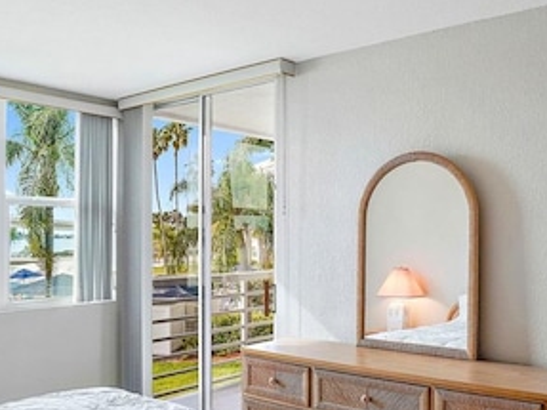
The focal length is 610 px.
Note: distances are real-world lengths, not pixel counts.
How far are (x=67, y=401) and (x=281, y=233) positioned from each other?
170cm

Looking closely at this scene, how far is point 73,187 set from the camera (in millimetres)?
4663

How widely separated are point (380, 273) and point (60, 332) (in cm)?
243

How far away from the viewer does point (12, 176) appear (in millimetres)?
4357

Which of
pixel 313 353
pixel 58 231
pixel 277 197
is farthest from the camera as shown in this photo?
pixel 58 231

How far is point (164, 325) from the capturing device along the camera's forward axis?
4.77m

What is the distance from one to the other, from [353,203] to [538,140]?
1.08 metres

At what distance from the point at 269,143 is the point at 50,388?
2284 mm

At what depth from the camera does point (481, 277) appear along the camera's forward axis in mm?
2918

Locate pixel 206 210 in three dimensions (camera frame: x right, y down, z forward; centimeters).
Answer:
(-45, 5, 434)

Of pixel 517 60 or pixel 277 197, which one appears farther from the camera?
pixel 277 197

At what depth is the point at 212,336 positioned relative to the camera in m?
4.34

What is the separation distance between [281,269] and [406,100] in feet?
4.25

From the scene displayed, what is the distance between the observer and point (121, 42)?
11.5 feet

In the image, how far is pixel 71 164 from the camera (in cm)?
468

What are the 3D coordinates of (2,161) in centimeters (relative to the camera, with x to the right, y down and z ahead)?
(-179, -28, 430)

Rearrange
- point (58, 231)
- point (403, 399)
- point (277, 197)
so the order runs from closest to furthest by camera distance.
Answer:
point (403, 399) < point (277, 197) < point (58, 231)

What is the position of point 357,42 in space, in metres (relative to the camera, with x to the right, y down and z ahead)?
(0.47, -0.88, 3.42)

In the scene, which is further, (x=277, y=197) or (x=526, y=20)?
(x=277, y=197)

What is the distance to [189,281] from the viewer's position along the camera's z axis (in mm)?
4540

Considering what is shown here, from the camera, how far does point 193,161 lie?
14.7 feet

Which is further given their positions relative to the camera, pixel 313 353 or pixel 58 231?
pixel 58 231

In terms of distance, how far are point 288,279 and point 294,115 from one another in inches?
39.8
